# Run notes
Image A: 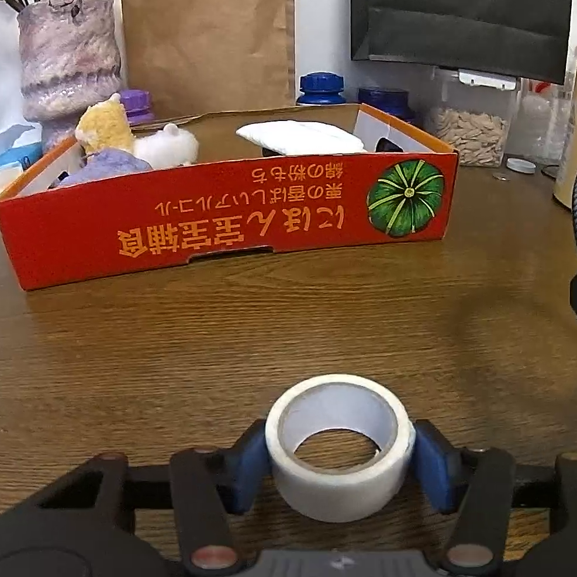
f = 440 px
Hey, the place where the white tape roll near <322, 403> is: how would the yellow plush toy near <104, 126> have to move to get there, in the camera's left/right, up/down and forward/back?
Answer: Right by 0.222 meters; down by 0.219 meters; back by 0.184 meters
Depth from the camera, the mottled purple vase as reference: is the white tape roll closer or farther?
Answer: Closer
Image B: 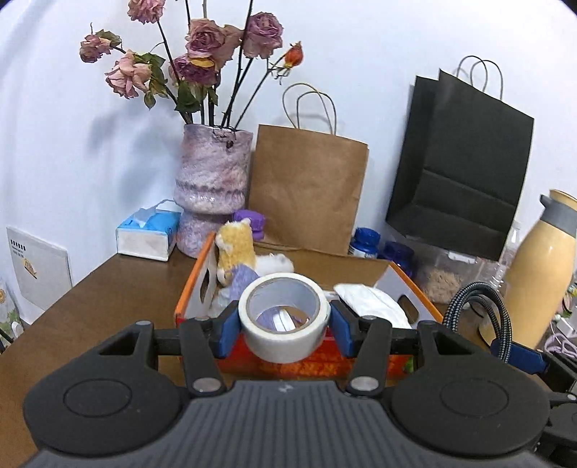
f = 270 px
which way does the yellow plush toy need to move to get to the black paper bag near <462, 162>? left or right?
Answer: Right
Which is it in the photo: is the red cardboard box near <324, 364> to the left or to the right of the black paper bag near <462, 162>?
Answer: Left
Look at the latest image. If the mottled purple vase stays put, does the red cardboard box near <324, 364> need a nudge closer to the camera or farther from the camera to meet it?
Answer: Farther
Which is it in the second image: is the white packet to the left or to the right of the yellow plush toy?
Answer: Right
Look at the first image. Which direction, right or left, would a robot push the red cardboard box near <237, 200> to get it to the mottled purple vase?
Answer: Left
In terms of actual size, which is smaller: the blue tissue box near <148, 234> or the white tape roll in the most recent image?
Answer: The white tape roll
